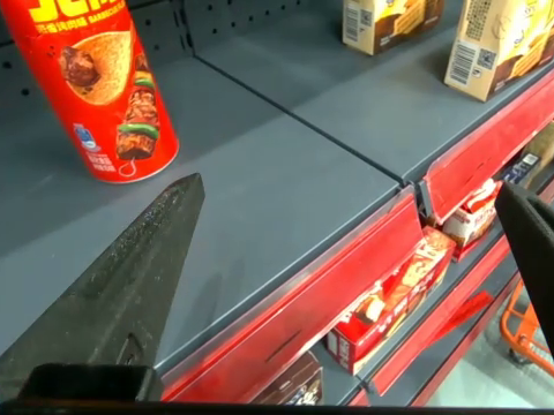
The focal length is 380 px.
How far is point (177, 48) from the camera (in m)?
0.378
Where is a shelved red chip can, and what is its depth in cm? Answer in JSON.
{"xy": [118, 104], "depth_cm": 23.2}
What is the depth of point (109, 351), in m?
0.073
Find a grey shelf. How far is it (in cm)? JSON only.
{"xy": [296, 127], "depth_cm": 30.5}
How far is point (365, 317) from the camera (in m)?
0.515
